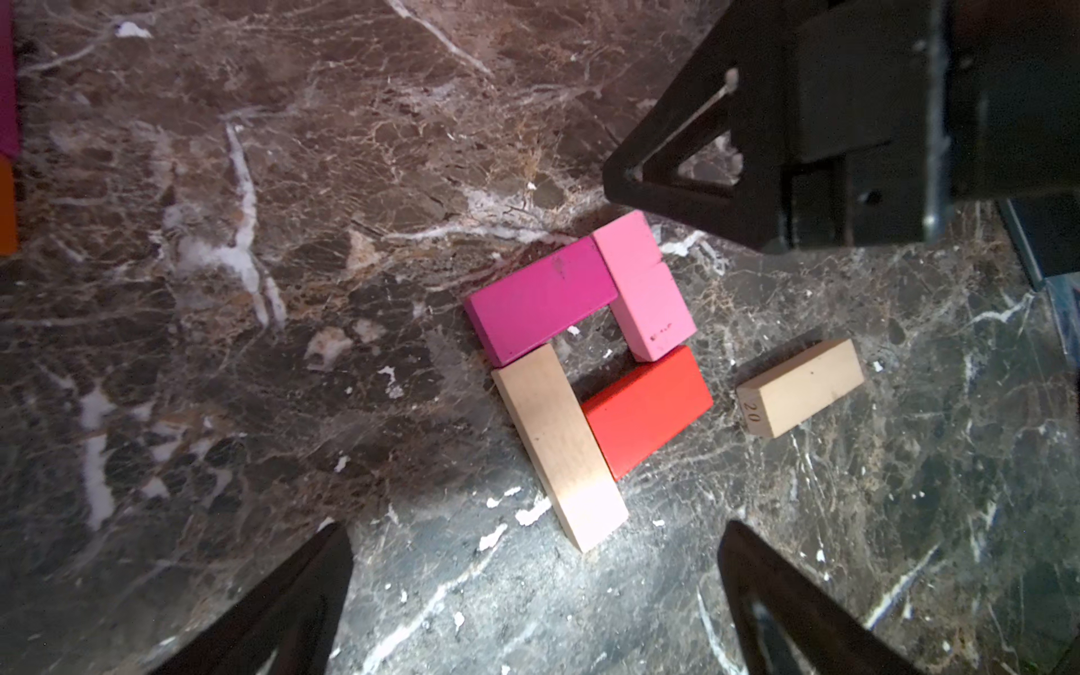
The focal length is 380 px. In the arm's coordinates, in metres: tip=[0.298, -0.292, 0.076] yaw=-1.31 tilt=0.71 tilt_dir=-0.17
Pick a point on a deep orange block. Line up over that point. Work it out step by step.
Deep orange block: pixel (639, 413)
Spot straight below the gripper: (479, 487)
Error right in the image ≈ 0.065 m
Error up in the image ≈ 0.026 m
Image right, in the arm's axes = (cos(yaw), sin(yaw)) = (cos(-1.31), sin(-1.31)) = (0.258, -0.966)
Image up, in the arm's axes = (-sin(yaw), cos(yaw)) = (0.966, 0.258)
Move = error right × image right + error up × image up = 0.065 × (0.258, -0.966) + 0.026 × (0.966, 0.258) = (0.042, -0.056) m
Target = tip + move = (0.298, -0.292) + (0.042, -0.056) = (0.340, -0.348) m
Length of the move = √(0.042² + (-0.056)²) = 0.070 m
Lined up before moving (within 0.02 m)? 0.070 ≥ 0.02, so no
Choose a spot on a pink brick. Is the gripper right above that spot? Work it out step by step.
Pink brick: pixel (530, 305)
Spot straight below the gripper: (479, 487)
Error right in the image ≈ 0.016 m
Error up in the image ≈ 0.067 m
Image right, in the arm's axes = (cos(yaw), sin(yaw)) = (cos(-1.31), sin(-1.31)) = (0.258, -0.966)
Image up, in the arm's axes = (-sin(yaw), cos(yaw)) = (0.966, 0.258)
Move = error right × image right + error up × image up = 0.016 × (0.258, -0.966) + 0.067 × (0.966, 0.258) = (0.069, 0.002) m
Target = tip + move = (0.298, -0.292) + (0.069, 0.002) = (0.367, -0.290) m
Length of the move = √(0.069² + 0.002²) = 0.069 m
Lined up (within 0.02 m)? 0.069 ≥ 0.02, so no
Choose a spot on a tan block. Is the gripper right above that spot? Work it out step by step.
Tan block: pixel (796, 390)
Spot straight below the gripper: (479, 487)
Error right in the image ≈ 0.160 m
Error up in the image ≈ 0.036 m
Image right, in the arm's axes = (cos(yaw), sin(yaw)) = (cos(-1.31), sin(-1.31)) = (0.258, -0.966)
Image up, in the arm's axes = (-sin(yaw), cos(yaw)) = (0.966, 0.258)
Move = error right × image right + error up × image up = 0.160 × (0.258, -0.966) + 0.036 × (0.966, 0.258) = (0.076, -0.145) m
Target = tip + move = (0.298, -0.292) + (0.076, -0.145) = (0.374, -0.437) m
Length of the move = √(0.076² + (-0.145)²) = 0.164 m
Lined up (within 0.02 m)? 0.164 ≥ 0.02, so no
